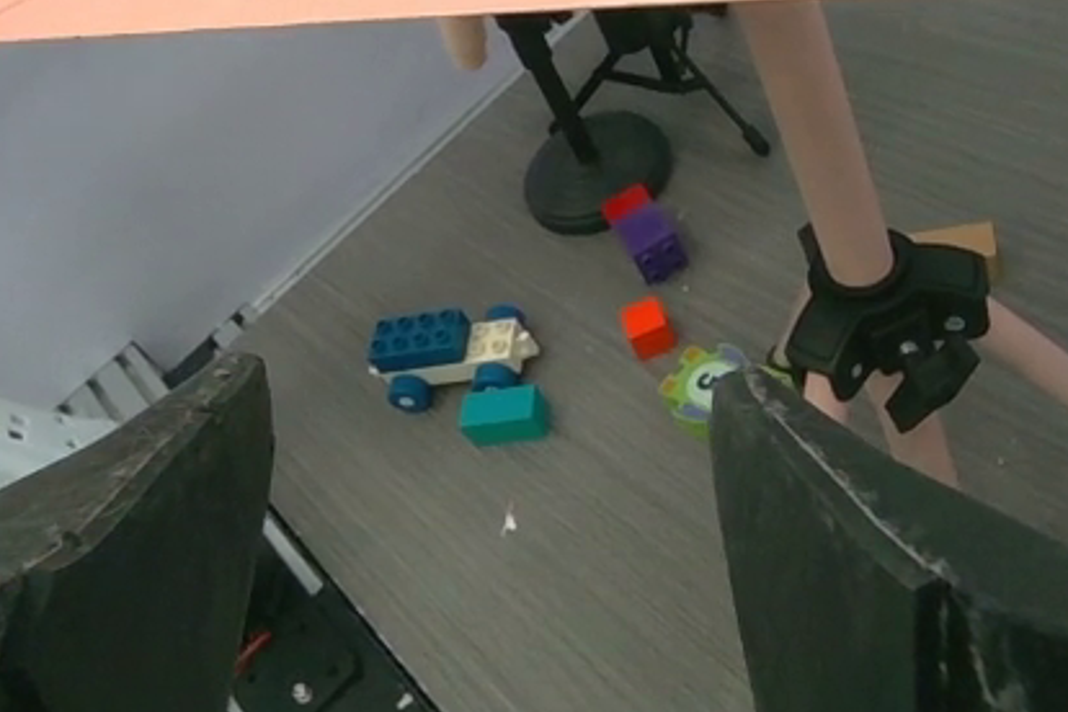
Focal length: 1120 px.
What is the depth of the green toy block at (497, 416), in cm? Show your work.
Real size ≈ 5.7 cm
Edge pixels: (459, 421), (549, 410)
Apparent size = √((549 - 459)² + (421 - 410)²) = 91 px
Depth = focal length × real size / apparent size = 1120 × 5.7 / 91 = 70.2 cm
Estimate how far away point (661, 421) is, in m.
0.67
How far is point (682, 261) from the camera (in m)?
0.74
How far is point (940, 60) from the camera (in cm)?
76.1
